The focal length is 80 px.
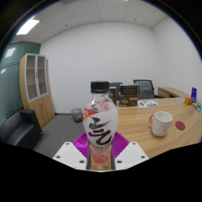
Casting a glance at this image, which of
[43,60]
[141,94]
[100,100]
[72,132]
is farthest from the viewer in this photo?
[43,60]

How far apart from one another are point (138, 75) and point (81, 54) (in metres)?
1.455

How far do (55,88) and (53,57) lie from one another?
0.942 meters

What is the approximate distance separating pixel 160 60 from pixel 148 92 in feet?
4.001

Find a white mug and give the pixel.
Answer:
(161, 122)

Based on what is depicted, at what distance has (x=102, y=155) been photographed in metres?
0.128

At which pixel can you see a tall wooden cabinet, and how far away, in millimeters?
(36, 86), 1381 millimeters

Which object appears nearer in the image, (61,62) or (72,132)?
(72,132)

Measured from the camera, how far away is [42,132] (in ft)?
3.736

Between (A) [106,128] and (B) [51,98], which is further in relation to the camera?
(B) [51,98]

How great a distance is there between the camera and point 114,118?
10.0 cm

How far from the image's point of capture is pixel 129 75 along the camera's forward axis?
1689 mm

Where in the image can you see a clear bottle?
[99,126]

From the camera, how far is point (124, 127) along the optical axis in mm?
342

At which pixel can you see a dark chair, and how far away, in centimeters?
(146,89), 124.5 centimeters

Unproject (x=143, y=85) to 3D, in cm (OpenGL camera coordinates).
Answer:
(75.8, 28.2, -127.0)

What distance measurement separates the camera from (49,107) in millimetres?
1858

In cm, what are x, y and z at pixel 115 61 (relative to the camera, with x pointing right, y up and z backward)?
(31.7, 89.2, -163.3)

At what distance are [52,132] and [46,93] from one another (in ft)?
3.603

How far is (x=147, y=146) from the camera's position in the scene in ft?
0.673

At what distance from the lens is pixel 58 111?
83.93 inches
